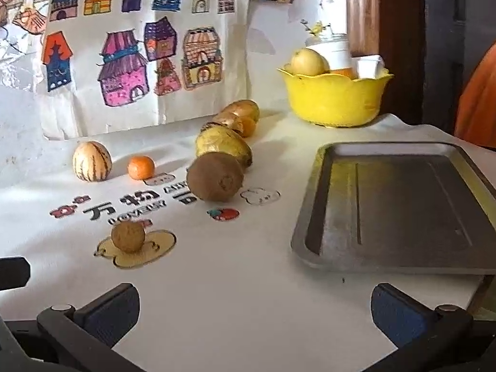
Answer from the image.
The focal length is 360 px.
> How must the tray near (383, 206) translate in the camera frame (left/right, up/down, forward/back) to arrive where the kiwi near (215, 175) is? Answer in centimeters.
Left by 16.6 cm, then up by 2.9 cm, then forward by 0.2 cm.
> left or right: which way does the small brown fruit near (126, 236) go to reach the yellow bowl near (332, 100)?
Right.
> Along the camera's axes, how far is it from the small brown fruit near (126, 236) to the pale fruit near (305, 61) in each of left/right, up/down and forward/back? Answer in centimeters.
Right by 18.4 cm, then up by 25.1 cm, then forward by 26.2 cm.
